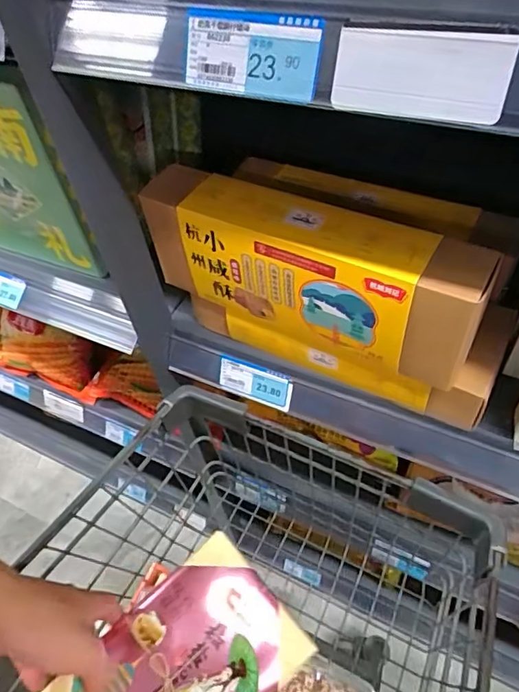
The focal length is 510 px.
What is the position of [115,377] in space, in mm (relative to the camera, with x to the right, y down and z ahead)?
(-245, 54, 869)

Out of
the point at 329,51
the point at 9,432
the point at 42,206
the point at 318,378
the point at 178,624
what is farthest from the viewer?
the point at 9,432

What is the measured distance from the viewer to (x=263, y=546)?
69.0 cm

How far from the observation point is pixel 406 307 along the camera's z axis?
0.366 m

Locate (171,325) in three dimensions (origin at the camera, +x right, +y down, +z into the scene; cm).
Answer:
(-9.9, -2.4, 57.4)

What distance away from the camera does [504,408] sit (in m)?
0.494

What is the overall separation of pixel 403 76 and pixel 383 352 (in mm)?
222

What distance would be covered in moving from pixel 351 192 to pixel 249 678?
18.15 inches

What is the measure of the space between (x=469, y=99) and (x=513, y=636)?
977 mm

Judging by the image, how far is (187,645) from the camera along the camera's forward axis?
43.5cm

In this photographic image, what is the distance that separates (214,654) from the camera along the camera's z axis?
1.421 ft

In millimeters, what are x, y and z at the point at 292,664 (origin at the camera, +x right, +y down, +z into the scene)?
(28, 277, 443)

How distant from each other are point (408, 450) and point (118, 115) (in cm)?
47.0

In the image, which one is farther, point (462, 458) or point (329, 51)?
point (462, 458)

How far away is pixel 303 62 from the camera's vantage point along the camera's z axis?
258mm

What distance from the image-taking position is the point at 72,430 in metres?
1.292

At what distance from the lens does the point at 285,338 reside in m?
0.489

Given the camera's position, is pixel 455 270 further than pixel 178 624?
No

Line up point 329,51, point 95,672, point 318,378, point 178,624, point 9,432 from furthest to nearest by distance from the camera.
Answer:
point 9,432
point 318,378
point 178,624
point 95,672
point 329,51

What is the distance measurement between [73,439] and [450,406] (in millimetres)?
1079

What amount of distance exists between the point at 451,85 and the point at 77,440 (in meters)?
1.242

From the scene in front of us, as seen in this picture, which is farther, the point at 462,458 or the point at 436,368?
the point at 462,458

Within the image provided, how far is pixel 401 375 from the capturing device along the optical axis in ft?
1.401
